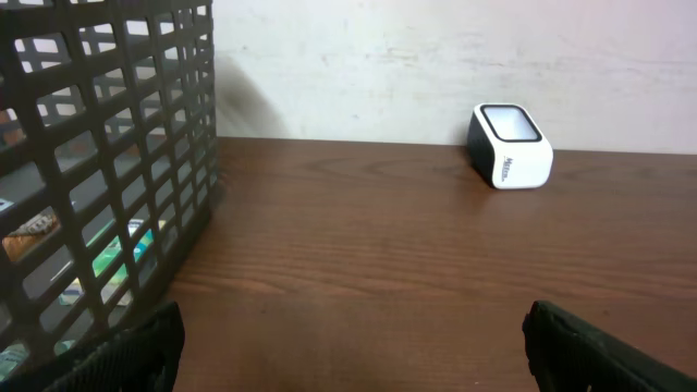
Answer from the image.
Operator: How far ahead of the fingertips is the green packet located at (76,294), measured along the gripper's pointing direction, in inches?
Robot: 3.1 in
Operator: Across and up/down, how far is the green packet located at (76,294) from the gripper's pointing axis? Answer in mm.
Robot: left 150 mm and down 61 mm
